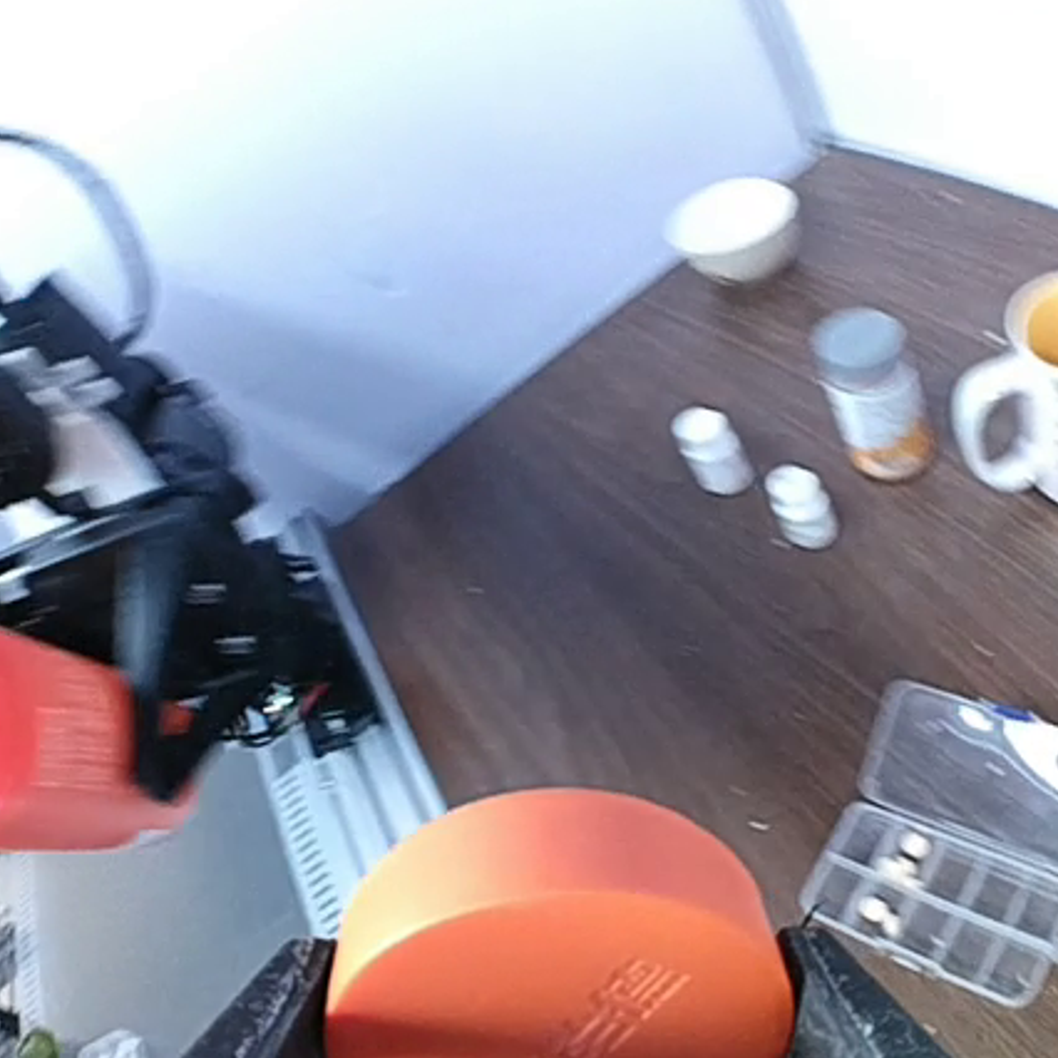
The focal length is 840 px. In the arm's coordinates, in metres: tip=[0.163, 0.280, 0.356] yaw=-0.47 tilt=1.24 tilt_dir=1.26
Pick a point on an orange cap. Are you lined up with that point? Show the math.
Orange cap: pixel (562, 959)
Spot straight below the gripper: (562, 981)
Gap right in the picture ≈ 0.011 m
Gap up in the picture ≈ -0.004 m
Picture right, in the arm's axes = (cos(yaw), sin(yaw)) = (cos(-0.47), sin(-0.47)) = (0.892, -0.453)
Picture up, in the arm's axes = (-sin(yaw), cos(yaw)) = (0.453, 0.892)
Move = gap right · picture right + gap up · picture up = 0.011 · (0.892, -0.453) + (-0.004) · (0.453, 0.892) = (0.008, -0.009) m
New position = tip + move = (0.163, 0.280) + (0.008, -0.009) = (0.171, 0.271) m
Distance to move = √(0.008² + (-0.009)²) = 0.012 m
Lined up (within 0.02 m)? 0.012 < 0.02, so yes
